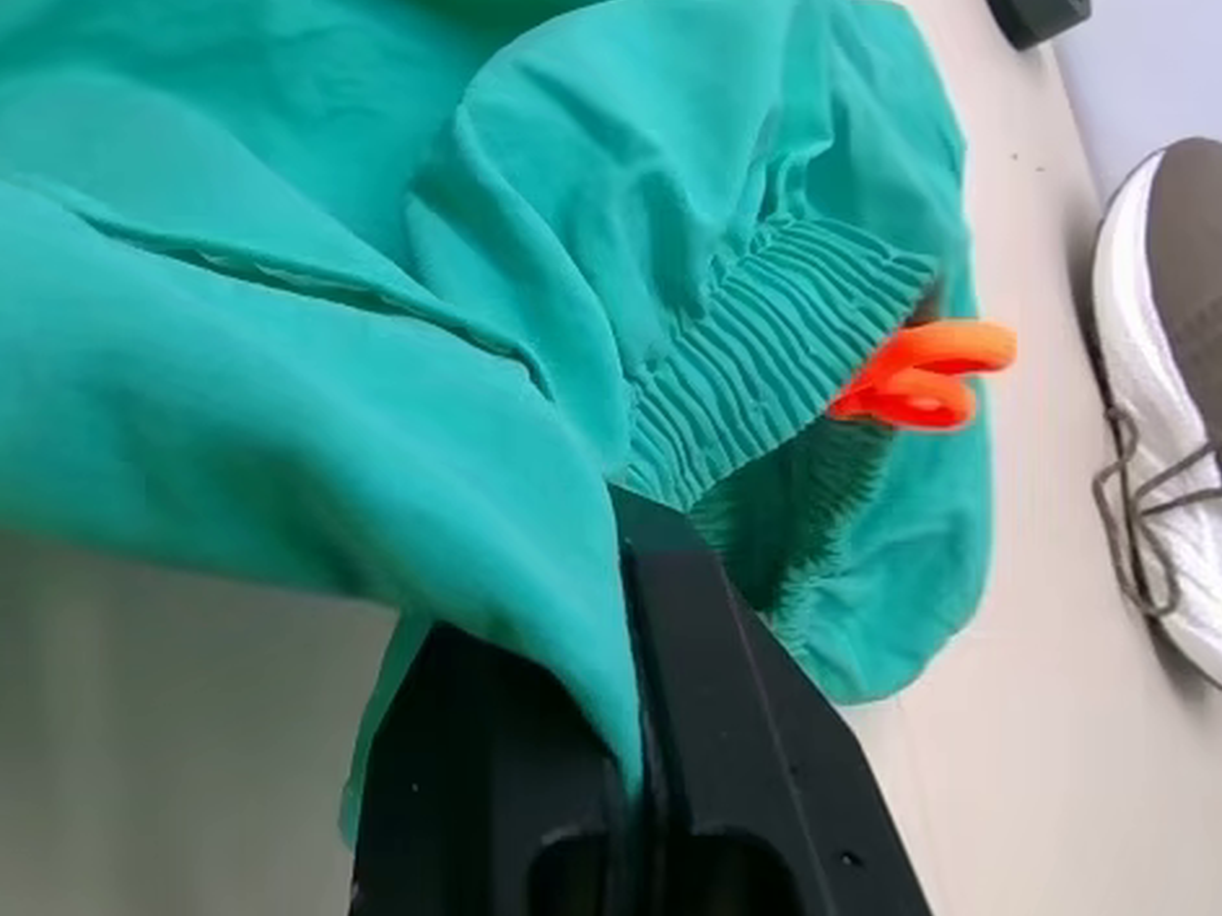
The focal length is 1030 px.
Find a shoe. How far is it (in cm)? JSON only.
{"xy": [1199, 341], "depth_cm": 42.7}
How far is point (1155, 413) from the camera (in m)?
0.434
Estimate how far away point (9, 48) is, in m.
0.119
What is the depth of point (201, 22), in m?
0.131
